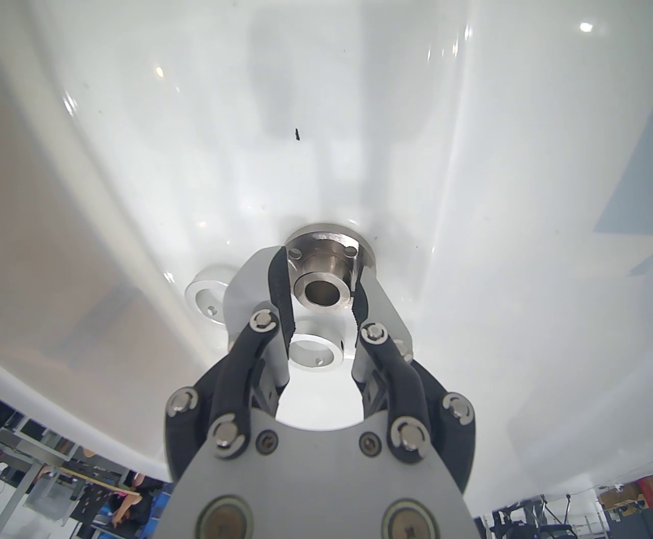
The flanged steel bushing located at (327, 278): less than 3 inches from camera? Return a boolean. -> false
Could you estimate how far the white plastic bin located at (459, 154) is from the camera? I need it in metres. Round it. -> It's 0.10 metres away.
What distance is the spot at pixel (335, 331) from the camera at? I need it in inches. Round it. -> I'd say 7 inches.
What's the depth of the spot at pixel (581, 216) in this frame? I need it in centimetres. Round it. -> Close to 11 centimetres.
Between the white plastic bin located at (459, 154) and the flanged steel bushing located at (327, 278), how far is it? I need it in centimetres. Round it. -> Just about 8 centimetres.
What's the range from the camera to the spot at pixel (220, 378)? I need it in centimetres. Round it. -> Maybe 7 centimetres.
